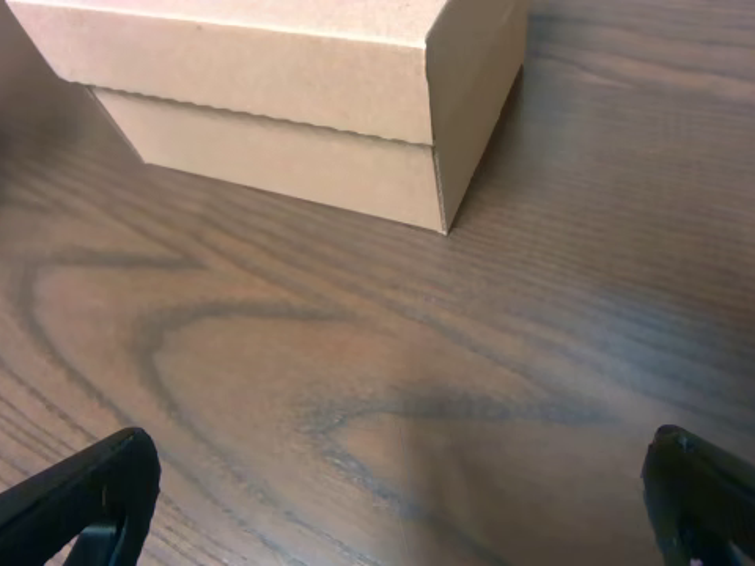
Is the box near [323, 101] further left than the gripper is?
yes
